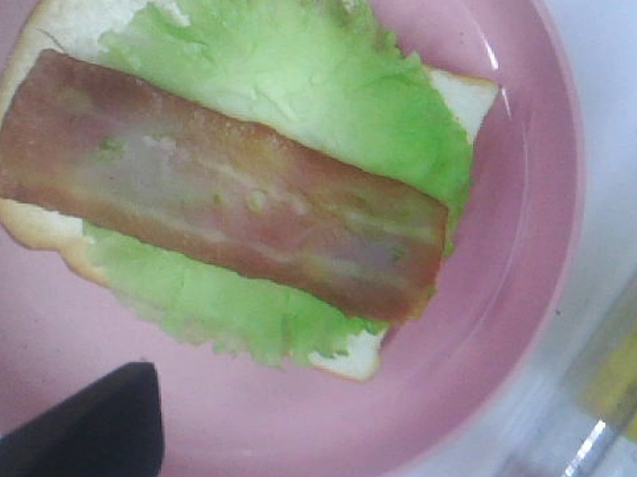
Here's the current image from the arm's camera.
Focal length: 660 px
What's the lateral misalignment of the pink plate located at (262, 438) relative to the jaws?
Left by 5.2 cm.
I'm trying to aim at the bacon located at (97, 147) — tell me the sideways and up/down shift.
Left by 8.5 cm, up by 3.2 cm.
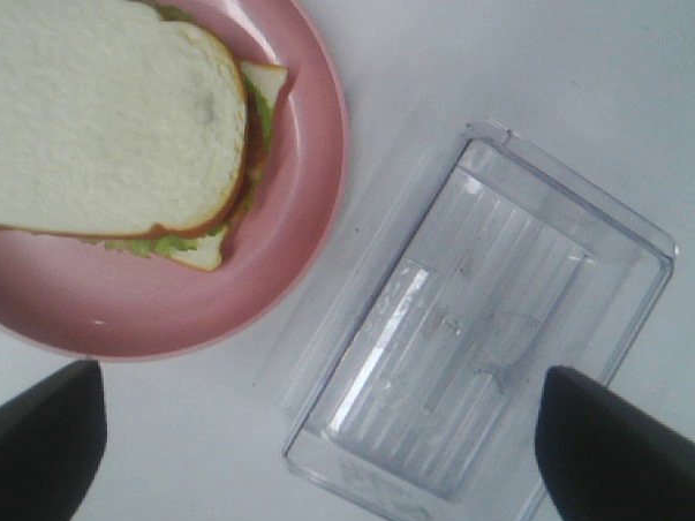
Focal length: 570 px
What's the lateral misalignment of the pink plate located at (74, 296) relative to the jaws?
Left by 12.3 cm.
